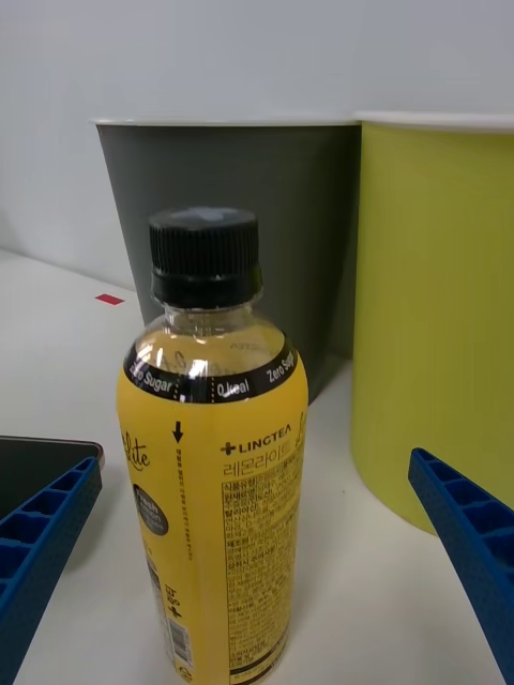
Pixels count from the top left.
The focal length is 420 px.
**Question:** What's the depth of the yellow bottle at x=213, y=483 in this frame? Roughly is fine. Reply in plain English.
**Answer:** 5 inches, roughly.

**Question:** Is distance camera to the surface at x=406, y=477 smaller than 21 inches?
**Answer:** Yes.

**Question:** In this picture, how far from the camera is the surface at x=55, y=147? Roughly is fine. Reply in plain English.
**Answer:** About 23 inches.

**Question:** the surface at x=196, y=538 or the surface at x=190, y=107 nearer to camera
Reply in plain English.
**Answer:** The surface at x=196, y=538, by the look of it.

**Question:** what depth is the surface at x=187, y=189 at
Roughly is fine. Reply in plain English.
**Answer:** About 10 inches from the camera.

